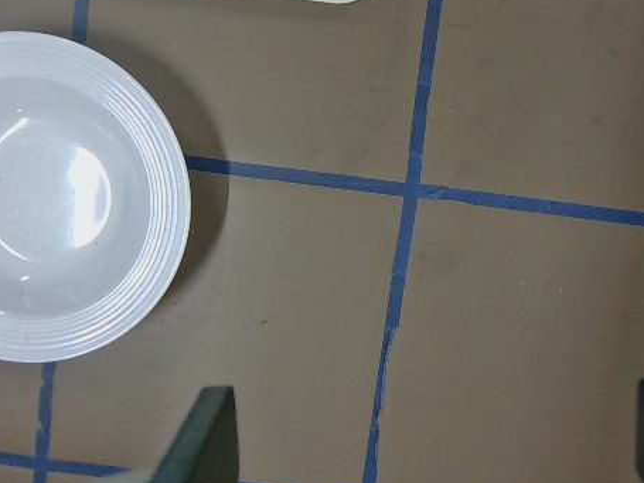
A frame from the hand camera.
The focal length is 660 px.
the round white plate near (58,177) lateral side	left
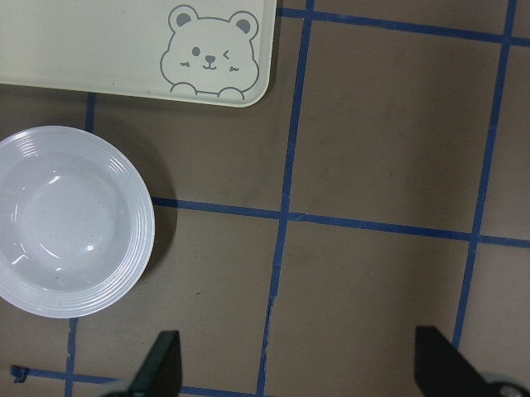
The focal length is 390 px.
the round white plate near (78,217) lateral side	left
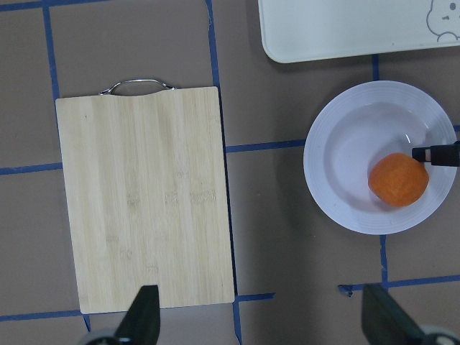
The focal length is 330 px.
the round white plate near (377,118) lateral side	right
